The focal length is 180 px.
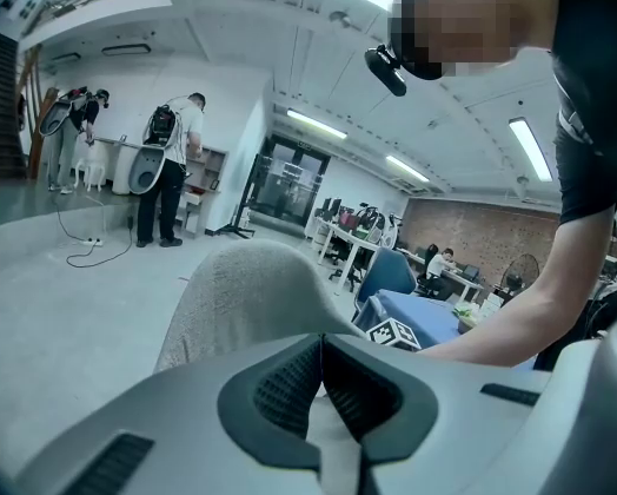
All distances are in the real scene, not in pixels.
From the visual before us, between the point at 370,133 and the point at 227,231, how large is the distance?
359.0 cm

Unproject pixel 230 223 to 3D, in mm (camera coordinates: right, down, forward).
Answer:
(-1634, -500, 3564)

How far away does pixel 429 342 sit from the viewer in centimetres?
49.1

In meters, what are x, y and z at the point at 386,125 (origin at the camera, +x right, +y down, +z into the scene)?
(1.490, -2.380, 2.869)

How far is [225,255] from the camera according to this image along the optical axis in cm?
28.3

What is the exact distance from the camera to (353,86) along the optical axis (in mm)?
2134

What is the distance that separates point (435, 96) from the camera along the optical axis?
1.49 metres

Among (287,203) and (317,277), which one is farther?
(287,203)

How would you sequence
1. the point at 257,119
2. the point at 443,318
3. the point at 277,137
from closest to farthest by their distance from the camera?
the point at 443,318 → the point at 257,119 → the point at 277,137

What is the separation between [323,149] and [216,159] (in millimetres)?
2874

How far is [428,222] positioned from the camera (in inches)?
177.40

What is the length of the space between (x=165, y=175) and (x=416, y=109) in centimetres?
342.5

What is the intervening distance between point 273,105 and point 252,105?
1357 mm

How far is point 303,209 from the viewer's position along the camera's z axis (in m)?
4.65

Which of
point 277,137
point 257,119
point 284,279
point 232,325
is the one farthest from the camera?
point 277,137

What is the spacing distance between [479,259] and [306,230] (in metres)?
4.32

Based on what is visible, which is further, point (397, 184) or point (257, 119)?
point (397, 184)

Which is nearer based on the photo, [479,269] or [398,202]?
[479,269]

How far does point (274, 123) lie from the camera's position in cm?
398.2

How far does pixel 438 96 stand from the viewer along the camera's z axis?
1.49m

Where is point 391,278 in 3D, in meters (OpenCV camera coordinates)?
(0.580, 0.221, 1.162)

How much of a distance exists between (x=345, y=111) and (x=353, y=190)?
209.7 centimetres

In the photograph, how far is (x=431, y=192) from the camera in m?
4.51
